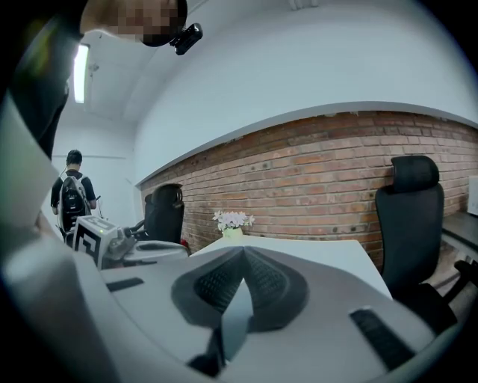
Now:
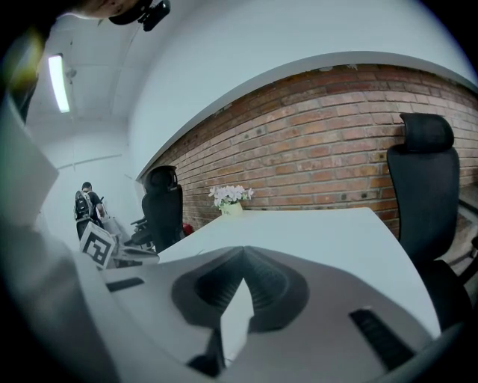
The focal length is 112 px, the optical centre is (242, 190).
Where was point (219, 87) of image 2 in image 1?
[234, 121]
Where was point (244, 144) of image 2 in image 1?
[250, 175]
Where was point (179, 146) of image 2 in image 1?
[186, 164]
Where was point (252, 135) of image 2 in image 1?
[258, 167]
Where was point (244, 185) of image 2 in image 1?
[246, 212]
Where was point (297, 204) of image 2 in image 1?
[293, 234]
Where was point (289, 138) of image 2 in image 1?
[291, 175]
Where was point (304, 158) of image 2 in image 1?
[302, 194]
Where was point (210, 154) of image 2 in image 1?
[216, 178]
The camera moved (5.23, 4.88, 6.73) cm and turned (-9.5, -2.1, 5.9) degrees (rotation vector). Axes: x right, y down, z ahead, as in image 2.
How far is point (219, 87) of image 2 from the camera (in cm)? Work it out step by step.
Same point in image 1: (234, 121)
Lens distortion: too large to triangulate
Depth by eye: about 49.4 cm
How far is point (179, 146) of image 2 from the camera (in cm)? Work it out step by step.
Same point in image 1: (186, 164)
Lens distortion: too large to triangulate
Depth by eye: about 101.9 cm
